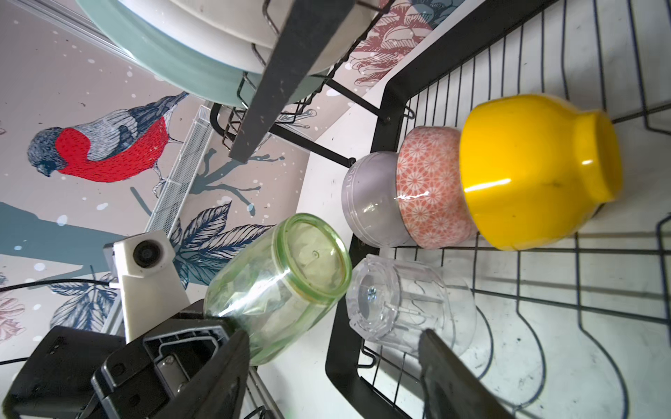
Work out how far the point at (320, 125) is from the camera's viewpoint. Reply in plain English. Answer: Around 82.6 centimeters.
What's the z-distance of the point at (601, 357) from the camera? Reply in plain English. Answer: The depth is 15.6 centimeters.
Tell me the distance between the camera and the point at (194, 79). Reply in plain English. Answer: 15.3 centimeters.
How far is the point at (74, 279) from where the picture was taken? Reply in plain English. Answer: Approximately 56.0 centimeters.
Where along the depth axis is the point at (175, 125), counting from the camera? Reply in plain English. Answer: Looks like 71.3 centimeters.
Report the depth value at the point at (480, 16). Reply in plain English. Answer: 26.4 centimeters or so.
